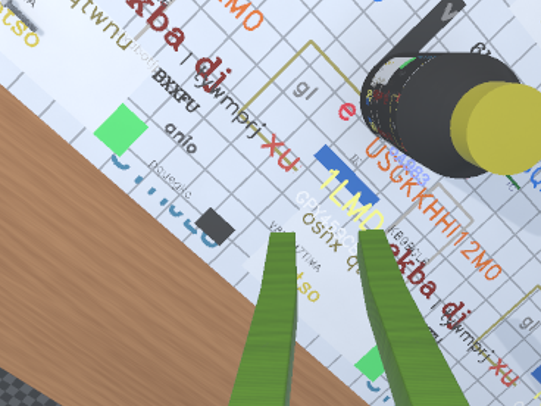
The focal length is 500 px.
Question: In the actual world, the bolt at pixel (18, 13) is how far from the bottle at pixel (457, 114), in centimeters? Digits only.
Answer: 20.5

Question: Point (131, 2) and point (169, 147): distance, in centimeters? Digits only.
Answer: 7.4

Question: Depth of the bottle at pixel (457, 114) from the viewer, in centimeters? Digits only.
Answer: 16.1

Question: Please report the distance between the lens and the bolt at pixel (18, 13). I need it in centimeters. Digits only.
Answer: 23.4

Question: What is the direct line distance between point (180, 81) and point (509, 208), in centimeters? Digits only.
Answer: 19.7

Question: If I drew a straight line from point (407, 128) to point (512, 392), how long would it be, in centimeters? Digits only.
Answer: 22.2

